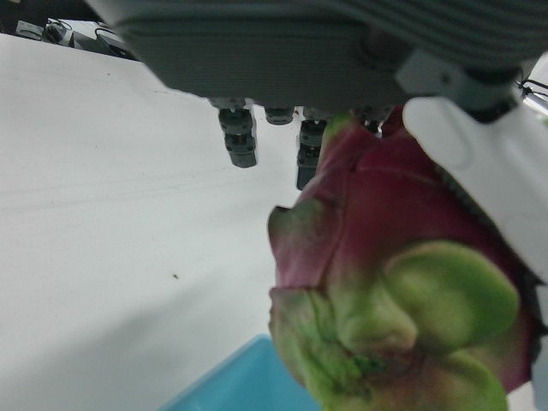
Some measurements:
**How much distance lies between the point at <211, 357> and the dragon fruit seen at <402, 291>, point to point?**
It's about 34.0 centimeters.

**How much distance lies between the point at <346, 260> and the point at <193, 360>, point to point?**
It's about 32.3 centimeters.

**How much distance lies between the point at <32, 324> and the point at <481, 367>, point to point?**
It's about 33.7 centimeters.

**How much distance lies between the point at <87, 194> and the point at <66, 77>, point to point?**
It's about 30.0 centimeters.

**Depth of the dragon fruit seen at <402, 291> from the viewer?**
It's about 9.1 centimeters away.

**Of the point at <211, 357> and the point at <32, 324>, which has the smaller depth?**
Pretty sure it's the point at <32, 324>.

